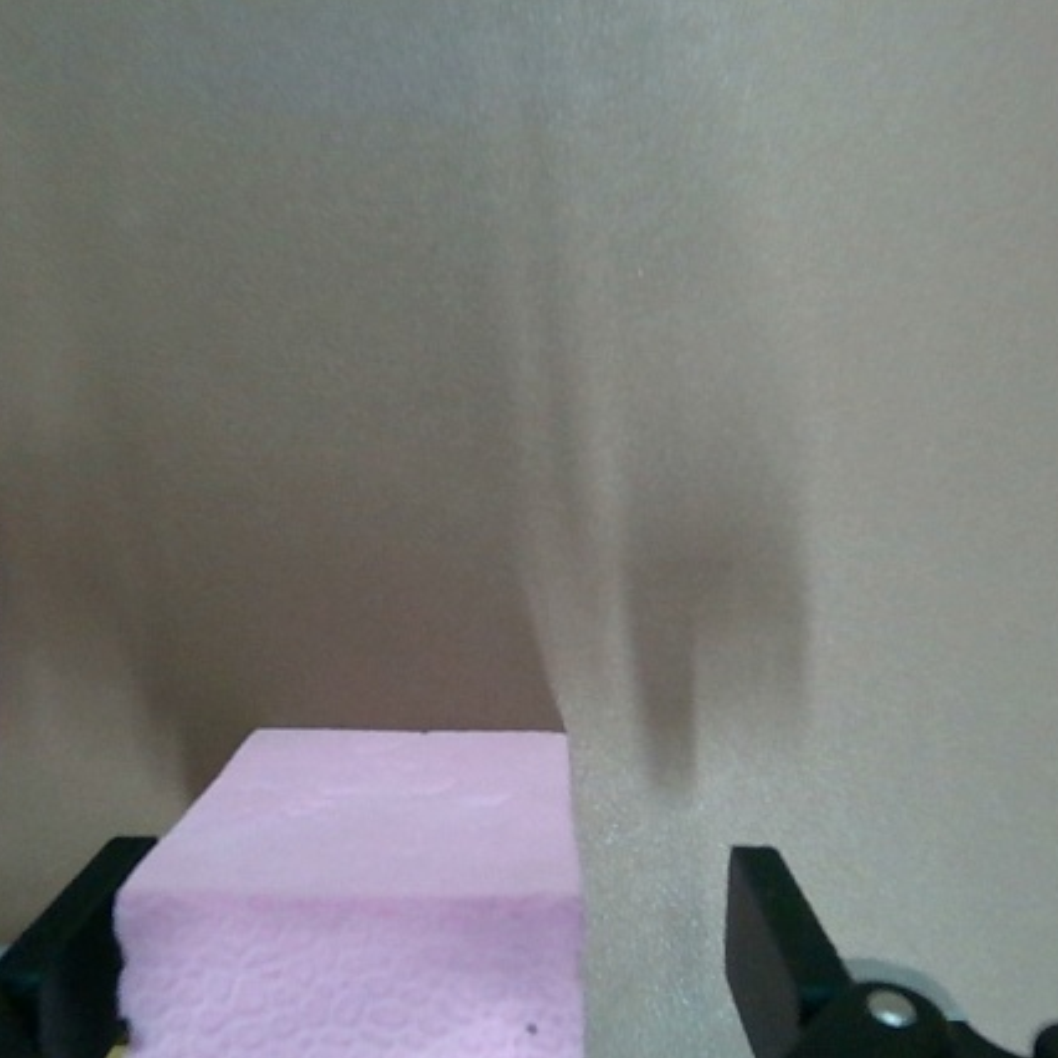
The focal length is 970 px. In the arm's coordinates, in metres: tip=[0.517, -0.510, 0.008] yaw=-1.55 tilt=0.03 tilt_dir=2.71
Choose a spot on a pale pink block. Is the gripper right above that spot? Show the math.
Pale pink block: at (353, 930)
Where the gripper would land: (446, 895)
Error right in the image ~ -0.008 m
Error up in the image ~ 0.019 m (as if seen from straight overhead; perspective puts the point's pixel below the landing spot)
Image right, in the arm's axes = (cos(yaw), sin(yaw)) = (cos(-1.55), sin(-1.55)) = (0.021, -1.000)
Image up, in the arm's axes = (-sin(yaw), cos(yaw)) = (1.000, 0.021)
Move = error right * image right + error up * image up = -0.008 * (0.021, -1.000) + 0.019 * (1.000, 0.021) = (0.019, 0.008) m
New position = tip + move = (0.517, -0.510) + (0.019, 0.008) = (0.536, -0.502) m
Distance to move = sqrt(0.019**2 + 0.008**2) = 0.021 m
Lined up (within 0.02 m)? 0.021 >= 0.02, so no
